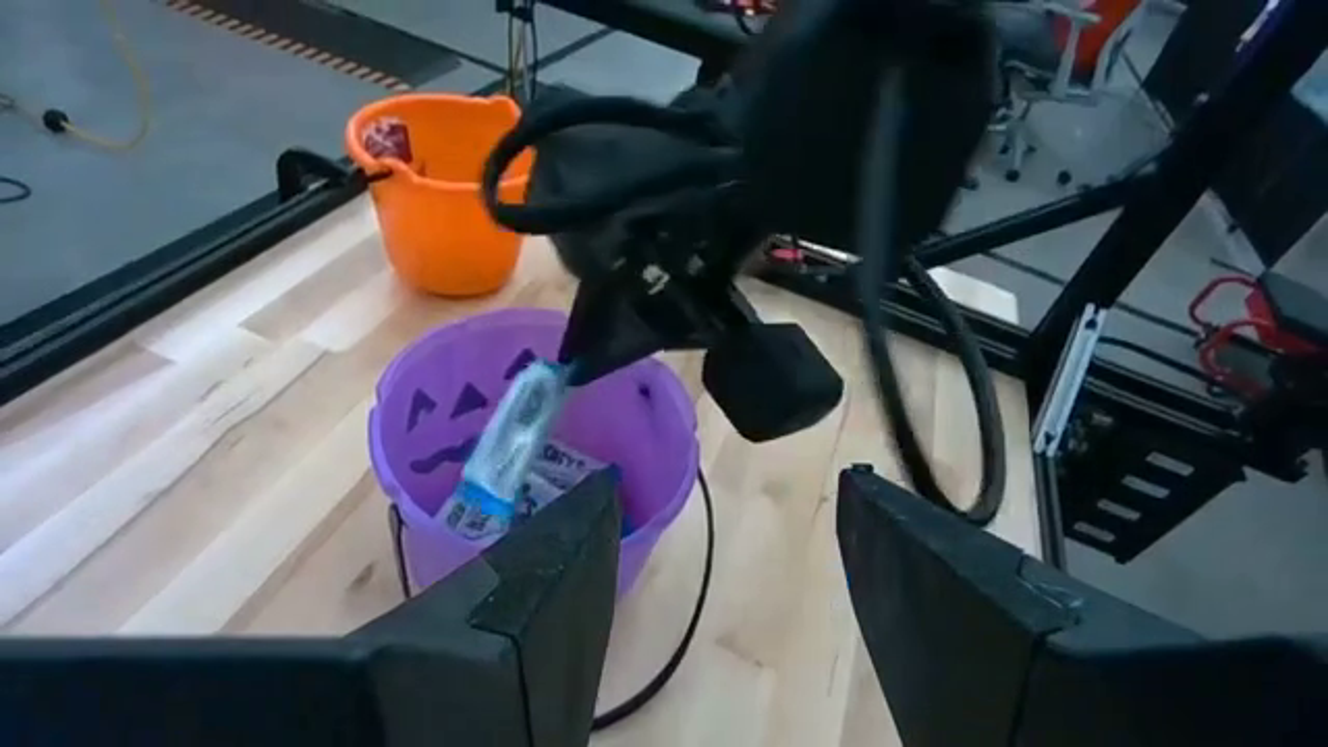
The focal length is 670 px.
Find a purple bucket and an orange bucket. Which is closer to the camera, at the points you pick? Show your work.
Purple bucket: pixel (629, 413), depth ~ 44.1 cm
Orange bucket: pixel (449, 247), depth ~ 56.0 cm
Depths: 44.1 < 56.0
Closer: purple bucket
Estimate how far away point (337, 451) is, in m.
0.475
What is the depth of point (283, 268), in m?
0.597
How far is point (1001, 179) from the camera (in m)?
3.458
